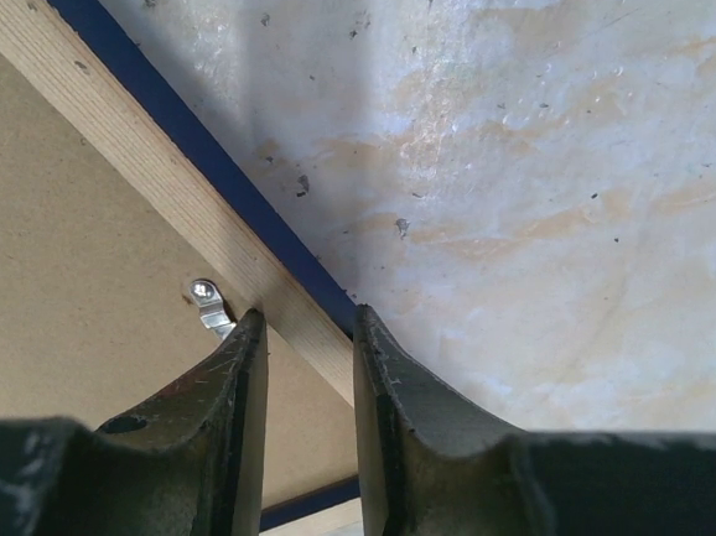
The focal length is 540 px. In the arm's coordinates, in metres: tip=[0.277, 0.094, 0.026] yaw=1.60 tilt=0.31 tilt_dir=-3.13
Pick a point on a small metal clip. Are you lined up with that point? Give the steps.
Small metal clip: pixel (216, 318)
Spot straight below the gripper: (313, 316)
Gap right in the picture ≈ -0.027 m
Gap up in the picture ≈ -0.002 m
Picture right, in the arm's axes = (cos(yaw), sin(yaw)) = (cos(1.60), sin(1.60)) = (-0.029, 1.000)
Picture up, in the arm's axes = (-sin(yaw), cos(yaw)) = (-1.000, -0.029)
Move = gap right × picture right + gap up × picture up = -0.027 × (-0.029, 1.000) + (-0.002) × (-1.000, -0.029) = (0.003, -0.027) m
Goal = tip + move = (0.277, 0.094) + (0.003, -0.027) = (0.280, 0.067) m
Distance to move = √(0.003² + (-0.027)²) = 0.027 m
Lined up (within 0.02 m)? 0.027 ≥ 0.02, so no
